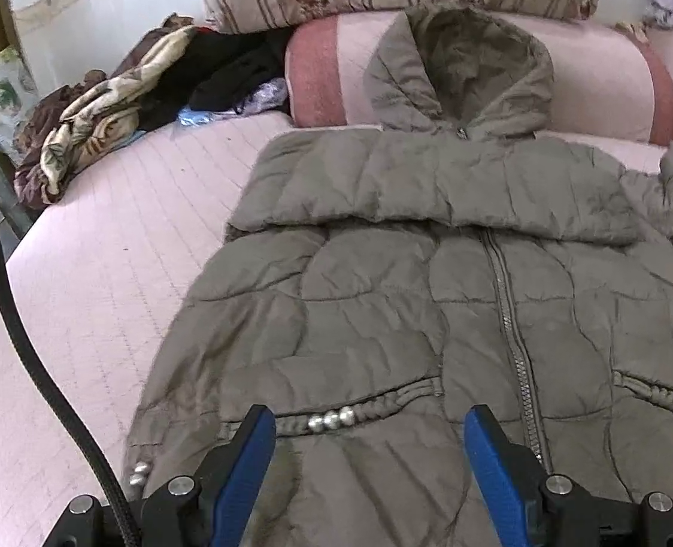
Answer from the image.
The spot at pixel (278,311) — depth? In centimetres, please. ~26.9 cm
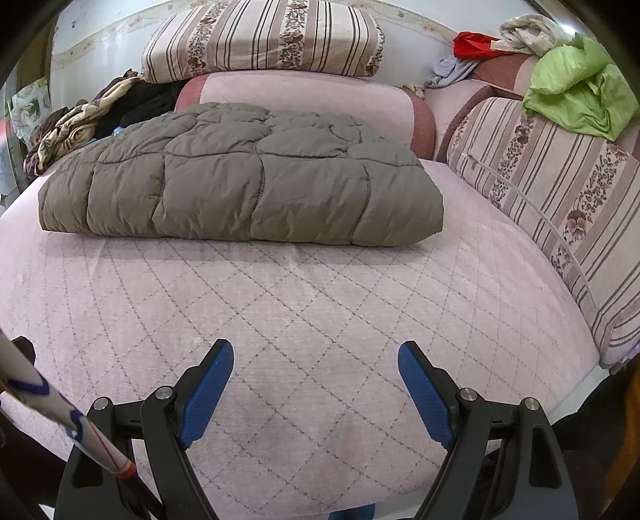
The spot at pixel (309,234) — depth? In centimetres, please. ~23.5 cm
